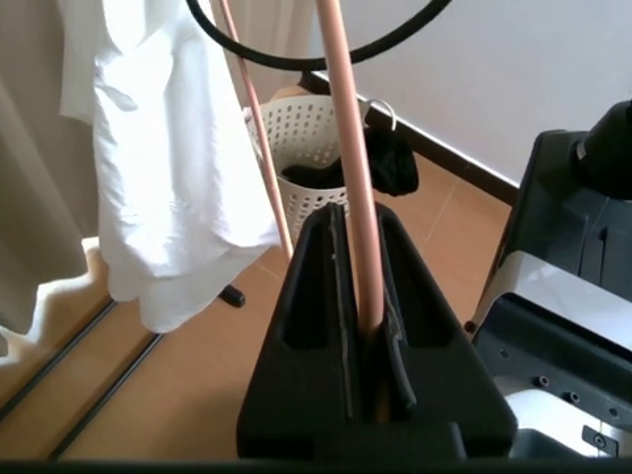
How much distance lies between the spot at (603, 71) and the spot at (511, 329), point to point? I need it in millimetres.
about 1235 mm
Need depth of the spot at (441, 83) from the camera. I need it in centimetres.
about 151.1 cm
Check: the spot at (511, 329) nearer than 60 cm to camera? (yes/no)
yes
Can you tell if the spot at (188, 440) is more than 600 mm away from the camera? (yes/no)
yes
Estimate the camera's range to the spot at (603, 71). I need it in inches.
about 48.5 in
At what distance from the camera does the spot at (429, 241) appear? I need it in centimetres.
about 151.0 cm
